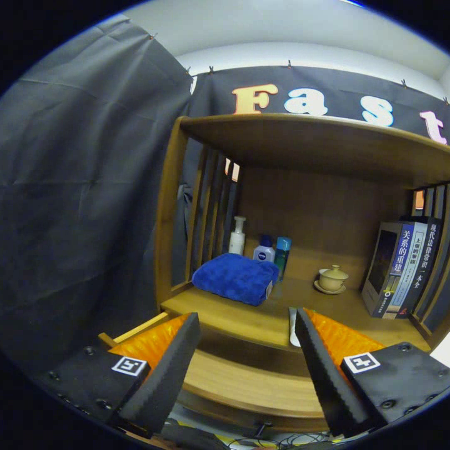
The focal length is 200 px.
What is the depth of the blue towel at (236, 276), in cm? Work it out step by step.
Real size ~ 16.7 cm
Endpoints: (200, 266), (267, 285)
Size in pixels = sqrt((267 - 200)**2 + (285 - 266)**2) = 70 px
Depth = focal length * real size / size in pixels = 200 * 16.7 / 70 = 47.7 cm
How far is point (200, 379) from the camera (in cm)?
31.6
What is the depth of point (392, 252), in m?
0.37
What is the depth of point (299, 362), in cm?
34.7
